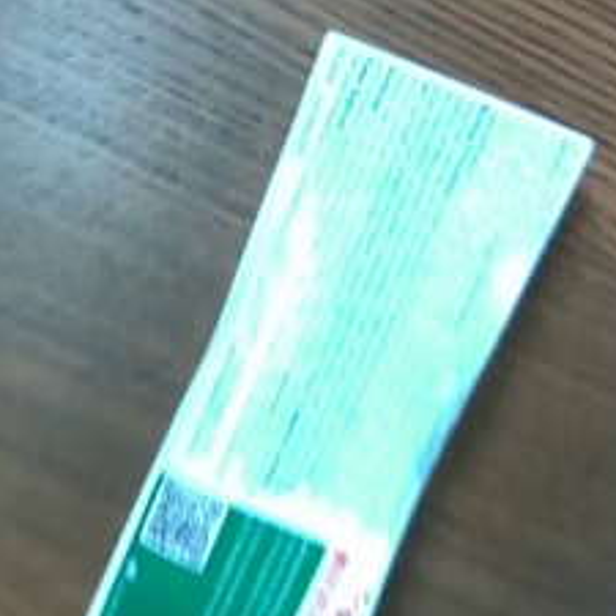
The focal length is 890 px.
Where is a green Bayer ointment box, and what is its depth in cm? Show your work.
Location: (425, 182)
Edges: (214, 336), (447, 431)
Size in pixels = sqrt((447 - 214)**2 + (431 - 336)**2) = 252 px
Physical size ~ 4.6 cm
Depth = focal length * physical size / size in pixels = 890 * 4.6 / 252 = 16.2 cm
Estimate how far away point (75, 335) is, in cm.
19.2
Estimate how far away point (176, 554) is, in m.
0.166
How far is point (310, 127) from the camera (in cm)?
16.0
